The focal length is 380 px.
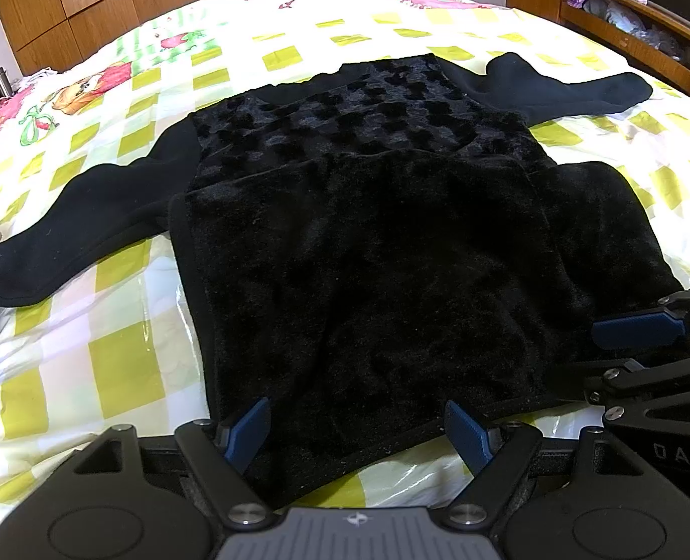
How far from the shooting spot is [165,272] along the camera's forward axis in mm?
261

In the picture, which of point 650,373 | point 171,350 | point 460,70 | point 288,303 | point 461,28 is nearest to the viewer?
point 650,373

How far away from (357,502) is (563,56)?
745 mm

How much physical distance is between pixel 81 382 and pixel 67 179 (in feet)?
1.041

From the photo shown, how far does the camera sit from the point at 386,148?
325mm

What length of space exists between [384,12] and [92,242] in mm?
648

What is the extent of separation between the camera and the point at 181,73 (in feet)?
1.684

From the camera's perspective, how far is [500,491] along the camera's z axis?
0.061m

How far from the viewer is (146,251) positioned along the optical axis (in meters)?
0.278

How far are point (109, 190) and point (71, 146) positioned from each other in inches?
10.48

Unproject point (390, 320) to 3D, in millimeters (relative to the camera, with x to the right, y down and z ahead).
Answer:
(24, 21, 193)

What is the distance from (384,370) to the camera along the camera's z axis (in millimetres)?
184

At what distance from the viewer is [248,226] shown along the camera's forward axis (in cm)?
18.2

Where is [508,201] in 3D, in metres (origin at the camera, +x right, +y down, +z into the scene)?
(0.093, -0.047, 0.197)

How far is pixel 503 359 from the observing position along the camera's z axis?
17.8cm

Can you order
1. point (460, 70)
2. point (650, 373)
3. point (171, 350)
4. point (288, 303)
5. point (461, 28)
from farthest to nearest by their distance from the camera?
1. point (461, 28)
2. point (460, 70)
3. point (171, 350)
4. point (288, 303)
5. point (650, 373)

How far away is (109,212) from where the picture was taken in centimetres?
29.9

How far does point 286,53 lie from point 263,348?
514 mm

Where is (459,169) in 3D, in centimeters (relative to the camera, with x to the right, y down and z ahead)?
(6.6, -6.5, 20.4)

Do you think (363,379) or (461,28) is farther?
(461,28)

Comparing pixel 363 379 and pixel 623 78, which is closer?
pixel 363 379

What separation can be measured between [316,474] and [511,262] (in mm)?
158

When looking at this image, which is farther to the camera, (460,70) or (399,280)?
(460,70)
